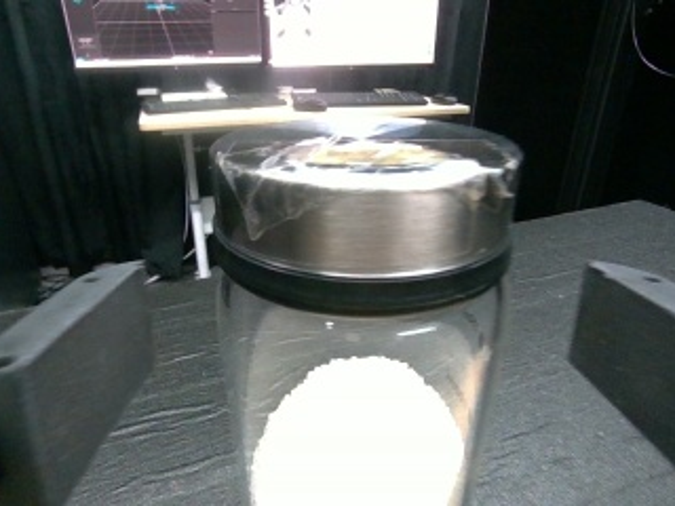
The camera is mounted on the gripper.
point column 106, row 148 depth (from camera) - 1.84 meters
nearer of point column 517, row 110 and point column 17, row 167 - Point column 517, row 110
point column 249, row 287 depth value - 0.08 meters
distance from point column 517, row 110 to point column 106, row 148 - 1.55 meters
